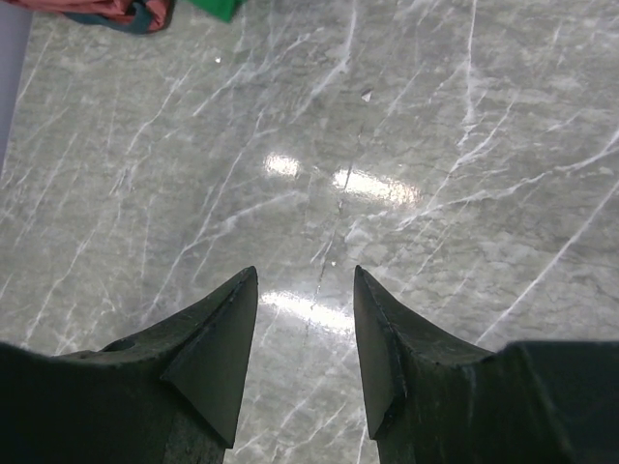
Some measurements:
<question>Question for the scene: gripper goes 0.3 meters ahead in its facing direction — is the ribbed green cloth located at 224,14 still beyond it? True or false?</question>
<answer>true</answer>
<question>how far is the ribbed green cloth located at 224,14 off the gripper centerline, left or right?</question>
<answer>My estimate is 0.097 meters left.</answer>
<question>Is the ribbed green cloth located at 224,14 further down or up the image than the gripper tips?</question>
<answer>In the image, the ribbed green cloth located at 224,14 appears further up.</answer>
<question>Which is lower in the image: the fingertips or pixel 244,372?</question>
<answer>Pixel 244,372 is lower in the image.</answer>
